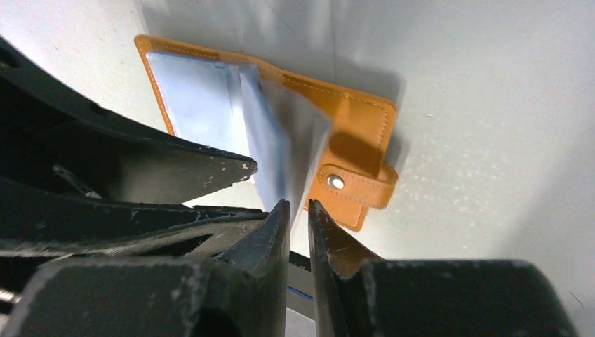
Q1. Is the orange wallet located at (352, 187) within a radius of 0.8 inches around the gripper fingertips? Return JSON.
A1. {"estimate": false}

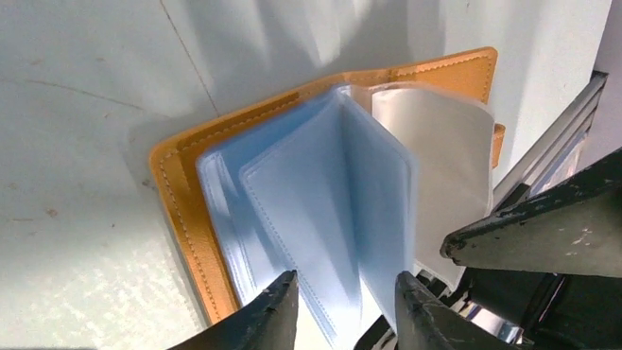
Q2. Is the orange wallet located at (457, 73) within a radius of 11 inches around the gripper fingertips? Return JSON.
A2. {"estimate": true}

